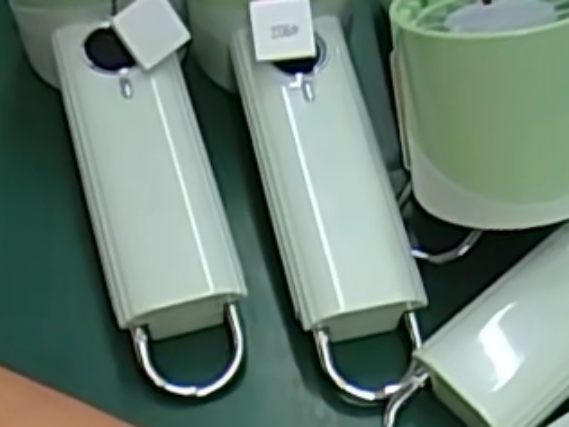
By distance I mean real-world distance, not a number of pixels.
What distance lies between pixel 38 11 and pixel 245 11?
7.1 centimetres

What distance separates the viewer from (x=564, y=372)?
11.29 inches

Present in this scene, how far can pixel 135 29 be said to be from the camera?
34.2 cm

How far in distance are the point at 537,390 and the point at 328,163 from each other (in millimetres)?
99

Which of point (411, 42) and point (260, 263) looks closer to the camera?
point (411, 42)

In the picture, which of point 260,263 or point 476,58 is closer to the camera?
point 476,58

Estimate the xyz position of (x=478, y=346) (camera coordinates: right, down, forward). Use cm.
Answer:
(5.6, 3.8, 28.6)

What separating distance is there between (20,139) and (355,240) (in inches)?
5.84

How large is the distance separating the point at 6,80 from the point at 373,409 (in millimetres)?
194

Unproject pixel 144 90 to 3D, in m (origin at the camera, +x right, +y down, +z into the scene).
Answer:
(-0.046, -0.040, 0.344)

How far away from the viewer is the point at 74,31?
35.9cm

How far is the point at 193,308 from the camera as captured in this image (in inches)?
12.30

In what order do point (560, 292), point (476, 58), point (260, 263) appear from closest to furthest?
1. point (476, 58)
2. point (560, 292)
3. point (260, 263)

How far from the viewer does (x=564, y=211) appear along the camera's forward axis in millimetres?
281

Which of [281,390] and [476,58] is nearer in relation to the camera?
[476,58]

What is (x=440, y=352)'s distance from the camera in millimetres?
291

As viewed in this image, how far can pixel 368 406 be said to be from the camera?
0.31m

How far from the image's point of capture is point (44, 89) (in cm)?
39.3

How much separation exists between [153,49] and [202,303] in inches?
3.49

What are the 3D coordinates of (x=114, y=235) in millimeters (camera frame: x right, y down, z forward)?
(-52, 7, 317)

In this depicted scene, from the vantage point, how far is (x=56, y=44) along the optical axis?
36.5cm

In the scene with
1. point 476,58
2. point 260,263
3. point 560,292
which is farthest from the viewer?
point 260,263
